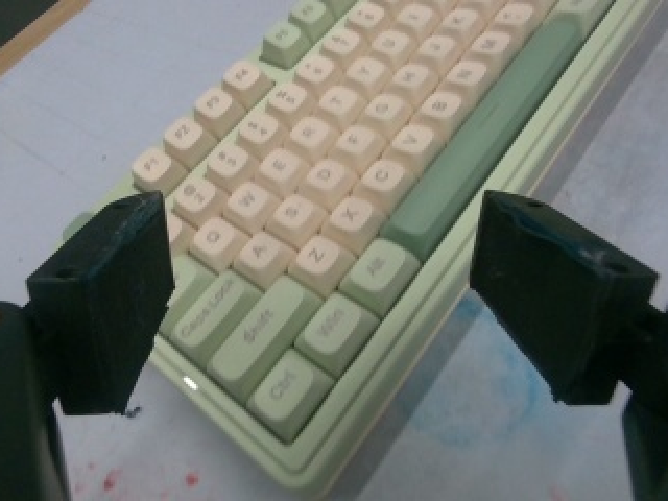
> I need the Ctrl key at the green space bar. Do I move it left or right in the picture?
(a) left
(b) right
b
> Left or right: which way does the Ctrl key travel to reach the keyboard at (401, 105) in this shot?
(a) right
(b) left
a
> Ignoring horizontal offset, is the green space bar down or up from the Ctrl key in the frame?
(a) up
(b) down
a
